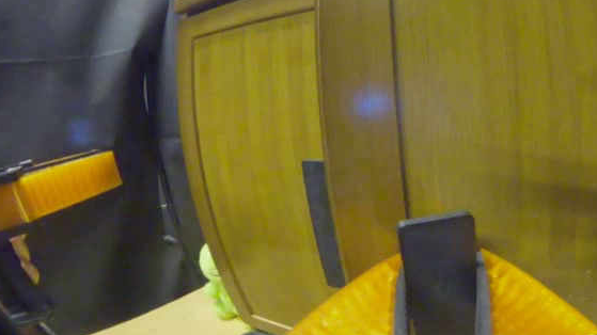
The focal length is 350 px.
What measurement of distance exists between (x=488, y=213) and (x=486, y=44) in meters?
0.095

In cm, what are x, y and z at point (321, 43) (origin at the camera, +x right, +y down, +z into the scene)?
(0.8, -6.0, 14.0)

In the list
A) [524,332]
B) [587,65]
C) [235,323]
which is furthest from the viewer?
[235,323]

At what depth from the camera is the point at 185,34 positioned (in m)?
0.346

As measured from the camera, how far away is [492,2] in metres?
0.124

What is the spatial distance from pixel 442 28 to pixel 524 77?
0.161 ft

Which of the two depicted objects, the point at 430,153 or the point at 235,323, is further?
the point at 235,323

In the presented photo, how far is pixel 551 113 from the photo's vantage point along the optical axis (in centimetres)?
13.0

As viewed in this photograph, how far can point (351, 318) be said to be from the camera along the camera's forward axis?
0.344 ft

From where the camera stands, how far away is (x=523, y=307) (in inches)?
3.48

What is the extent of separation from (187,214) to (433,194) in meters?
0.704

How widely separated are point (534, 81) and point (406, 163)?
0.078 m

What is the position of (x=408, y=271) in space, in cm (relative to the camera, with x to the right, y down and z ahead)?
(4.1, 5.0, 13.1)

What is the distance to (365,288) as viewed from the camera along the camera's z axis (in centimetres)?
12.3

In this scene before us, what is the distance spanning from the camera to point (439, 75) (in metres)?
0.139

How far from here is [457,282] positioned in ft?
0.422

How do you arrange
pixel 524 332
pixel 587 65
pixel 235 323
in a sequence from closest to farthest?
1. pixel 524 332
2. pixel 587 65
3. pixel 235 323

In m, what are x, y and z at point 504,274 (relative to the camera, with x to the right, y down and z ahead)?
(0.076, 0.053, 0.114)

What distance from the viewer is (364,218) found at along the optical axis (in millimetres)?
157

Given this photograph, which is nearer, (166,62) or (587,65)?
(587,65)

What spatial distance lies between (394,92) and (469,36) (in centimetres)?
4.7

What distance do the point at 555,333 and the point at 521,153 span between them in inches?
4.06

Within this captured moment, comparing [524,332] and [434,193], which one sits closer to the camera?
[524,332]
